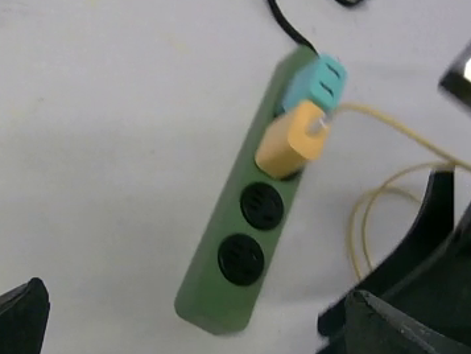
| the green power strip at pixel column 227, row 270 approach depth from the jaw tips | 12.3 cm |
| the yellow plug at pixel column 294, row 138 fingertip range | 22.2 cm |
| L/R of the green power strip at pixel column 227, row 270 w.r.t. gripper | right |
